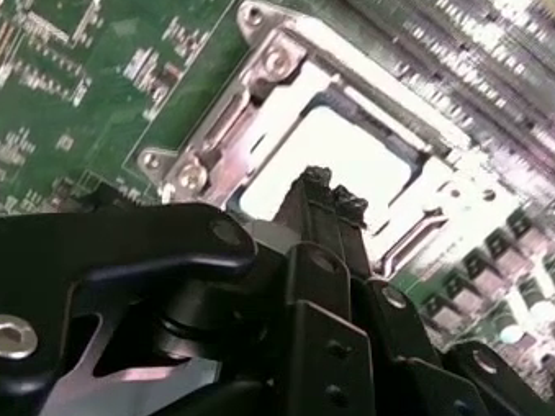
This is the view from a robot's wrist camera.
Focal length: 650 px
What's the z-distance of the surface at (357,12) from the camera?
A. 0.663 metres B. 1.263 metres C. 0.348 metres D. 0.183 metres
D
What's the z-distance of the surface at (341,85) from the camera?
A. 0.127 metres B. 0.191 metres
B
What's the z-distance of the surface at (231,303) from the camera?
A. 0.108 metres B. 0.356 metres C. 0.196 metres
A
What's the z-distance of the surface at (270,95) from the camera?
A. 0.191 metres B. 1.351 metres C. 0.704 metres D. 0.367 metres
A
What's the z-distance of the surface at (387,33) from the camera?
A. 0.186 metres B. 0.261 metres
A
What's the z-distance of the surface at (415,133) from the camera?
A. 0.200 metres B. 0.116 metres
A
